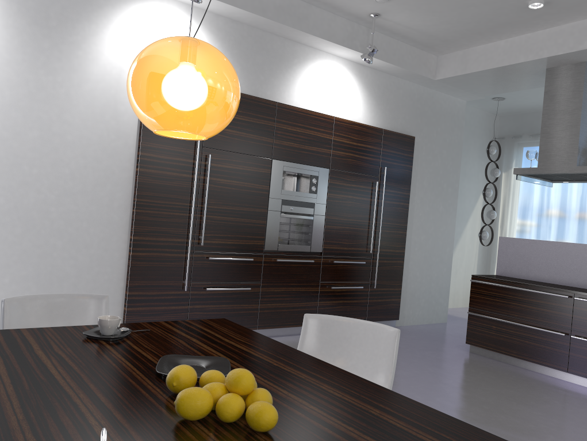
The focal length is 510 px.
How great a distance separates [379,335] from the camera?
2.54 metres

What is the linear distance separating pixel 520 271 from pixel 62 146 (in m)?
4.81

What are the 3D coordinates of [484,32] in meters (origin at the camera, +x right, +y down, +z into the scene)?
(2.09, -2.05, 5.56)

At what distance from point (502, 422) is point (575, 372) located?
158 cm

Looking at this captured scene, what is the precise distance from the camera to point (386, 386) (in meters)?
2.40

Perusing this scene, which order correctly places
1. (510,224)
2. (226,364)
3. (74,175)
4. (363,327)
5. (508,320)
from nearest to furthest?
(226,364), (363,327), (74,175), (508,320), (510,224)

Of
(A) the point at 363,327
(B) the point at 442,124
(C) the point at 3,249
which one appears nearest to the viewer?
(A) the point at 363,327

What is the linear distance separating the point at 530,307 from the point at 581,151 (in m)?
1.75

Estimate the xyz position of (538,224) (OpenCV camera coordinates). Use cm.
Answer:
(410, 6, 852)

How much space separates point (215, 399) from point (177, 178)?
12.0 ft

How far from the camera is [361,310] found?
20.5 ft

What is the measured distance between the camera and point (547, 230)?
843 cm

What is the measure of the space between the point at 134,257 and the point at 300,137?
85.6 inches

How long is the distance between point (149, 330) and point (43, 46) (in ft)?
9.97

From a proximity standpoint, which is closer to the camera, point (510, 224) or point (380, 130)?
point (380, 130)

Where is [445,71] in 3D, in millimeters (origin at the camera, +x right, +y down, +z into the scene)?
(1888, -1856, 6341)

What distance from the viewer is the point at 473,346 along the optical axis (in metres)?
5.61

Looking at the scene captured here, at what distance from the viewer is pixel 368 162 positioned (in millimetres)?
6171

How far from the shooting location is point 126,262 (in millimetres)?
4558

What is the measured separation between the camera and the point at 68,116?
166 inches

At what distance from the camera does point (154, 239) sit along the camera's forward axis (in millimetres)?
4641

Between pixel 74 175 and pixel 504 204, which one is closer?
pixel 74 175

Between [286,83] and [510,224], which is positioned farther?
[510,224]
